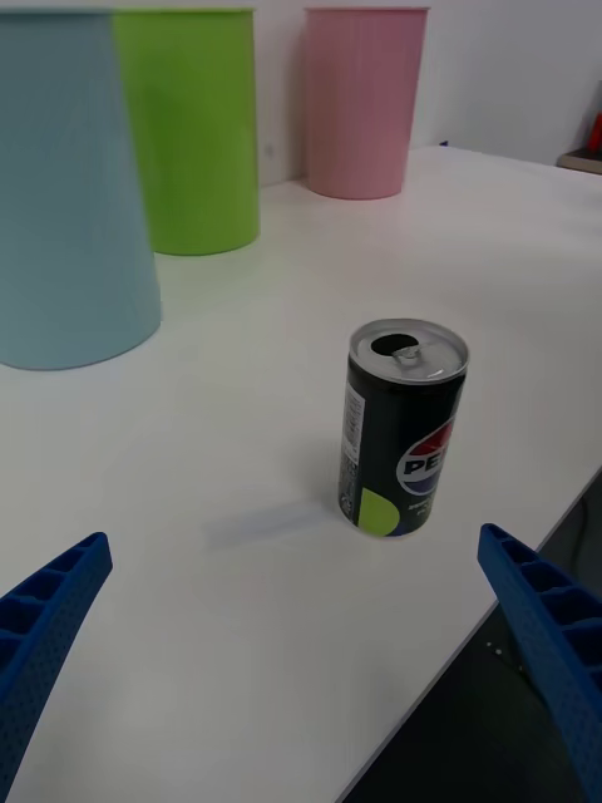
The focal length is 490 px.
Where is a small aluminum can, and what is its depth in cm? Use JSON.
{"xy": [401, 429], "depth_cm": 21.4}
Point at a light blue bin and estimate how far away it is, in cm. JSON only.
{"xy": [64, 190], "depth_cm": 31.3}
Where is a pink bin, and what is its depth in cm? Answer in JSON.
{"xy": [364, 99], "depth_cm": 63.9}
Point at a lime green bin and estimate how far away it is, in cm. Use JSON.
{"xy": [191, 127], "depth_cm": 47.7}
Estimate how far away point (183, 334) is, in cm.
42.5
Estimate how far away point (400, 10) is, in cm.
58.3
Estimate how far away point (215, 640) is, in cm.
22.0
